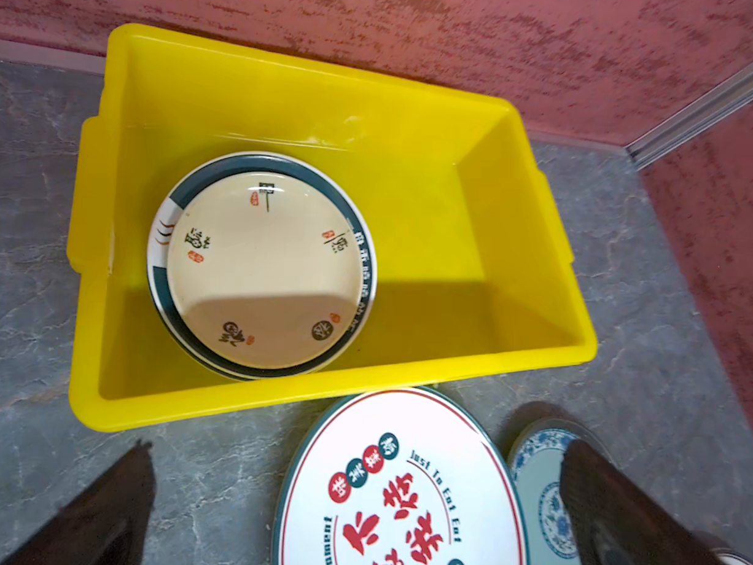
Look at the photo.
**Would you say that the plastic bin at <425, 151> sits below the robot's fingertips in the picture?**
No

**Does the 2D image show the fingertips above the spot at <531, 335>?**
No

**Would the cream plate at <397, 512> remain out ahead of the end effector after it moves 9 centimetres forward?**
Yes

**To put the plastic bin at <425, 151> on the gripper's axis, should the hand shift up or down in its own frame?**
Down

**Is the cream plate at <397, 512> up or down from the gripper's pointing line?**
Down

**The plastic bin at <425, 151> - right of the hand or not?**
Yes

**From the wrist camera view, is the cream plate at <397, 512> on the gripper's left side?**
No

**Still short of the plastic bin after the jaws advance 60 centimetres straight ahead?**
No

